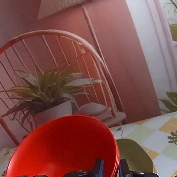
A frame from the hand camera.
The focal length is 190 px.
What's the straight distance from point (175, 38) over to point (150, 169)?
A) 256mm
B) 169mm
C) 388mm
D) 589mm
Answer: C
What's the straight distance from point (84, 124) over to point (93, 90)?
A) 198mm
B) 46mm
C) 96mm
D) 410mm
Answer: D
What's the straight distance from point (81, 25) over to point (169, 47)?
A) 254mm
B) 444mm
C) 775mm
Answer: A
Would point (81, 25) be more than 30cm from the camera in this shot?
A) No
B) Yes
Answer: B
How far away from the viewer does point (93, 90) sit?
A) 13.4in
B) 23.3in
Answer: B
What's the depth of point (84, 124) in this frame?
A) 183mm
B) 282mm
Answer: A
